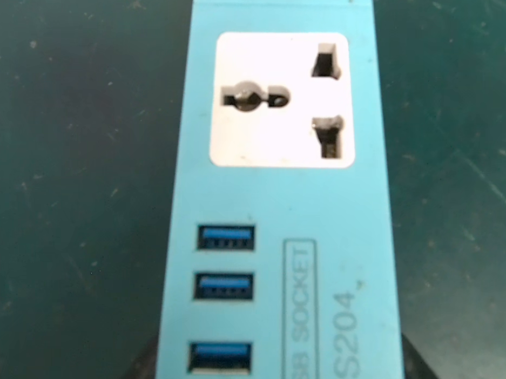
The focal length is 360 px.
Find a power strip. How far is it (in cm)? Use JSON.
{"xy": [283, 194], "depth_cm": 8.1}
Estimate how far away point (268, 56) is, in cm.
9.3
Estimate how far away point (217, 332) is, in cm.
7.1
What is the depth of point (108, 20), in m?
0.13
